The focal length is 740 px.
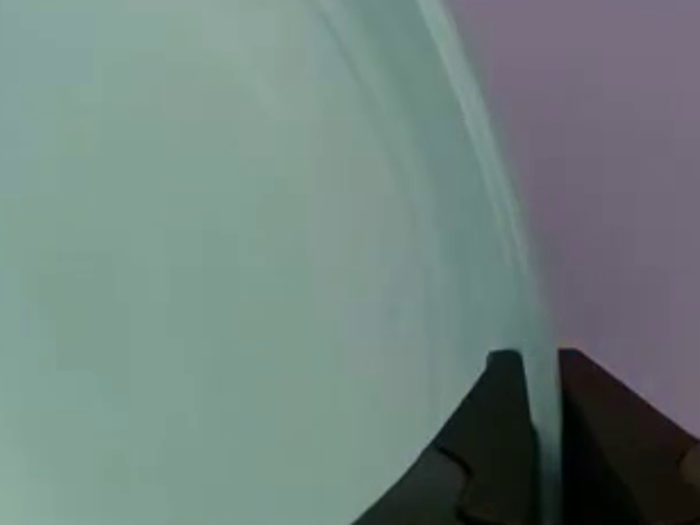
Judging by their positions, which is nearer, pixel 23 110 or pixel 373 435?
pixel 373 435

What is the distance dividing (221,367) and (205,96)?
0.168 feet

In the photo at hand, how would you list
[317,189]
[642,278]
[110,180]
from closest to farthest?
[317,189] → [110,180] → [642,278]

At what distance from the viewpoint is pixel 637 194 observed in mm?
255

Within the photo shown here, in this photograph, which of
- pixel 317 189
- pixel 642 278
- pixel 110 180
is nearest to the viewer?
pixel 317 189

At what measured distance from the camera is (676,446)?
0.070m

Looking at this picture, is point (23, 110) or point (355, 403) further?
point (23, 110)

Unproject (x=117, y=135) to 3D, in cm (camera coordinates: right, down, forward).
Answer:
(-4.4, -2.5, 14.8)

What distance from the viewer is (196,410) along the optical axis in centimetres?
15.3

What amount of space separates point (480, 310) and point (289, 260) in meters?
0.037

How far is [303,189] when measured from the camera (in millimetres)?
133

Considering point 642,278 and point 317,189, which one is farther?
point 642,278

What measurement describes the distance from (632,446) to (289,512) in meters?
0.089

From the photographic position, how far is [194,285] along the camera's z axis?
148mm

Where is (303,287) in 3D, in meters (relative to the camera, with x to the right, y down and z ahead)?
(-0.008, 0.004, 0.137)

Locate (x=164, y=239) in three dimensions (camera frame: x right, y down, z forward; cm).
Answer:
(-3.5, -0.4, 14.9)

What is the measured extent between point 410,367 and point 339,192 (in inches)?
1.30

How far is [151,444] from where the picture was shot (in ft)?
0.527

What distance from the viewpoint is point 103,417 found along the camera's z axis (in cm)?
16.7

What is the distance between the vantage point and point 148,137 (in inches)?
5.71

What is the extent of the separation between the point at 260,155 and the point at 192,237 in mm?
22

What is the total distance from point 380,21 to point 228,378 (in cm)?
7.3

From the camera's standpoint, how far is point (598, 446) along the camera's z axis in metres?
0.073
